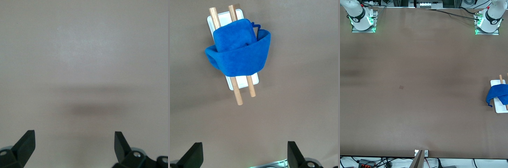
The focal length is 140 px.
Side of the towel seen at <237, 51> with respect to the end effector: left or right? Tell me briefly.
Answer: Left for the towel seen at <237, 51>.
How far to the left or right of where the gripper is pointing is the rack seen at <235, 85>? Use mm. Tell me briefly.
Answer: Looks like 40 mm left.
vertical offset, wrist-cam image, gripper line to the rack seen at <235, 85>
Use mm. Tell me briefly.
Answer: Go 55 mm up.
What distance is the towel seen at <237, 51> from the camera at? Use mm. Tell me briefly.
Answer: I'd estimate 333 mm.
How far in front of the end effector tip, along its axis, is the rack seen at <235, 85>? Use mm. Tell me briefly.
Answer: 212 mm more.
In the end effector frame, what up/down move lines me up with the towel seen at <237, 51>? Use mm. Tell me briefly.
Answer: About 137 mm up.
